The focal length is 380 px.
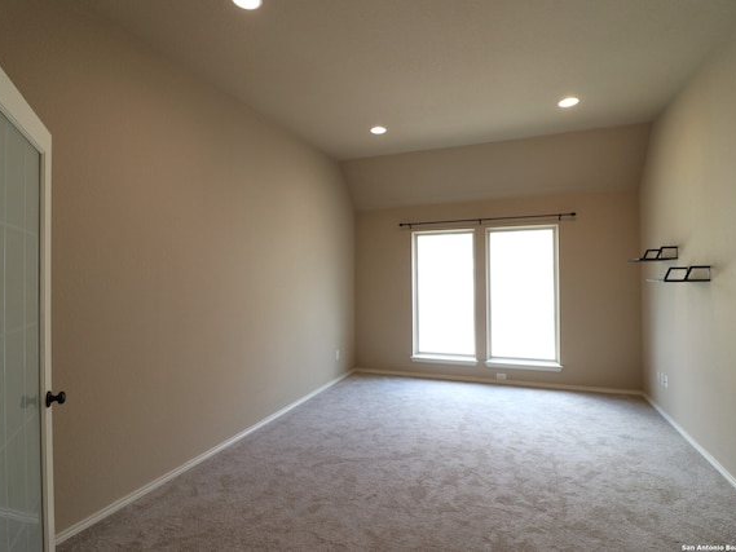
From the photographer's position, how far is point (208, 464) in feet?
8.99

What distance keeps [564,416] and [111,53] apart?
4.42 meters

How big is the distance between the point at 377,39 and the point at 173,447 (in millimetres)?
2962

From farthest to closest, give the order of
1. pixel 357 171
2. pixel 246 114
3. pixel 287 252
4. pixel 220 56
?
pixel 357 171, pixel 287 252, pixel 246 114, pixel 220 56

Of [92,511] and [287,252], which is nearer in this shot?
[92,511]

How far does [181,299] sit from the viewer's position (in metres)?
2.67

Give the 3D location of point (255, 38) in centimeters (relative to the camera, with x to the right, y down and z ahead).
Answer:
(-68, -145, 235)

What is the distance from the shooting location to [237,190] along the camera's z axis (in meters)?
3.18

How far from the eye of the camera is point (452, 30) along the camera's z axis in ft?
7.40

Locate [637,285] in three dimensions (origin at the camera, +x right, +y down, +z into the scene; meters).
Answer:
(3.00, 0.10, 4.15)

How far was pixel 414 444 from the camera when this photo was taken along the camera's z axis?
3012mm

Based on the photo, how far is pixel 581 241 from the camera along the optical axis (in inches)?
172

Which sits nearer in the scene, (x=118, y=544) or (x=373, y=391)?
(x=118, y=544)

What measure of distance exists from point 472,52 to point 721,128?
168cm

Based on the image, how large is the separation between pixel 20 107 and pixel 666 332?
4500 mm

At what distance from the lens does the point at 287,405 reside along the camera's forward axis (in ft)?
12.5

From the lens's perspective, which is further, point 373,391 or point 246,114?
point 373,391

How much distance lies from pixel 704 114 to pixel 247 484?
13.1 ft

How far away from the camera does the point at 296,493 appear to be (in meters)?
2.34

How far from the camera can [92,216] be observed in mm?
2126

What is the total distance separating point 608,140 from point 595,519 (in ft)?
11.6

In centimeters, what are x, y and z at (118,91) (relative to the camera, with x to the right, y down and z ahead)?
(-146, -108, 227)

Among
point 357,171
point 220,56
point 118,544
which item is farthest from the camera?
point 357,171
